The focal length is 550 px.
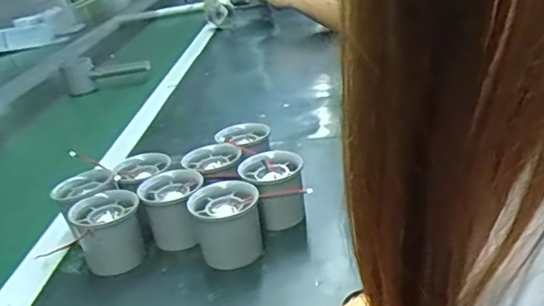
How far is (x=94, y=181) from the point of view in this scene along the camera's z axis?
20.21 inches

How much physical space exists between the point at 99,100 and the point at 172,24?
0.727 m

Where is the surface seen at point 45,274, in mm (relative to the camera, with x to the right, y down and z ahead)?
(-193, 104, 471)

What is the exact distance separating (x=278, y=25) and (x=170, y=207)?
0.992 meters

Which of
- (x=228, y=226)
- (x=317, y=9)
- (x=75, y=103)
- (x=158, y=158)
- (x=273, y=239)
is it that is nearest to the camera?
(x=228, y=226)

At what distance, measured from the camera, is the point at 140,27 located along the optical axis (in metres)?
1.687

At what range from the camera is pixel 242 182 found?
0.460 meters

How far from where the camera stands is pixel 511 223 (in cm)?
15.6

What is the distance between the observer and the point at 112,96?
105.4 cm

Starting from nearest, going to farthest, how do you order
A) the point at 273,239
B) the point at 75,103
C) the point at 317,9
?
the point at 273,239 < the point at 75,103 < the point at 317,9

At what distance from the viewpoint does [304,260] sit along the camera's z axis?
17.45 inches

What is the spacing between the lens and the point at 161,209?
1.493 ft

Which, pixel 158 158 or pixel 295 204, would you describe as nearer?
pixel 295 204

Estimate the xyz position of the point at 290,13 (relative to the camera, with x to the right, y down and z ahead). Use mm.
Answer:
(47, -352, 1394)

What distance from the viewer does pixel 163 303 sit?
0.418 metres

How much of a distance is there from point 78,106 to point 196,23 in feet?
2.680

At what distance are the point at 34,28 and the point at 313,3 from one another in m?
0.815

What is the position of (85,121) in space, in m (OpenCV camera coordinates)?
(-0.344, -0.058, 1.021)

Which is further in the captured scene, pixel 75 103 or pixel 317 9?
pixel 317 9

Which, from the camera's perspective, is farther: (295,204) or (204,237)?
(295,204)

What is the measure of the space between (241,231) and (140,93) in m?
0.699

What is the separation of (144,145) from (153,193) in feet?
0.907

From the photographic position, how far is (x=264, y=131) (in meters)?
0.587
